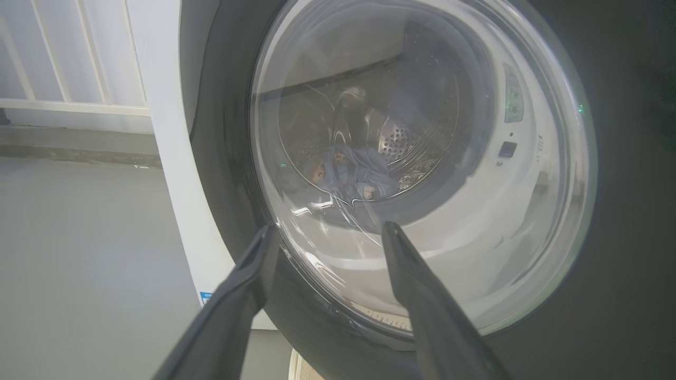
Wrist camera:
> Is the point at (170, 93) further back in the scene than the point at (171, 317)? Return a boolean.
false
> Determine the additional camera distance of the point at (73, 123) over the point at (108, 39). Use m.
Roughly 0.214 m farther from the camera.
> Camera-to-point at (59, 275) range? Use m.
Roughly 0.639 m from the viewpoint.
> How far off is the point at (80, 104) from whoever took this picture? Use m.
The depth is 1.009 m.
